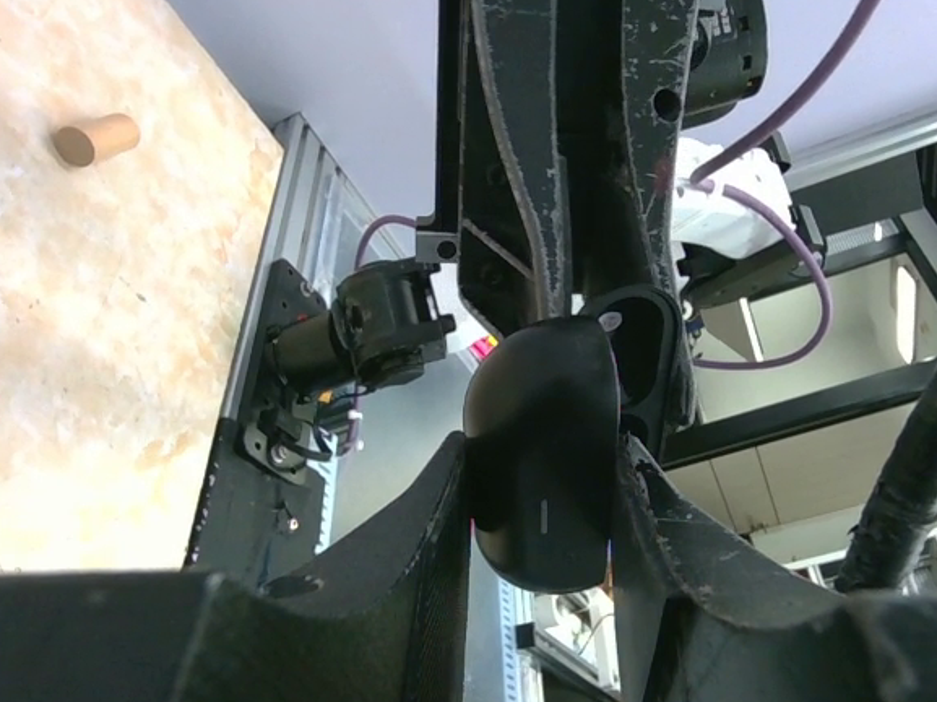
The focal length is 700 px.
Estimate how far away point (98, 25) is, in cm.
49.2
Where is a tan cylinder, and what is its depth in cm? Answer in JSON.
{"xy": [86, 140], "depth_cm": 42.1}
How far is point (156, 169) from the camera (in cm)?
50.5
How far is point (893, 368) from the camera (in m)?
4.376
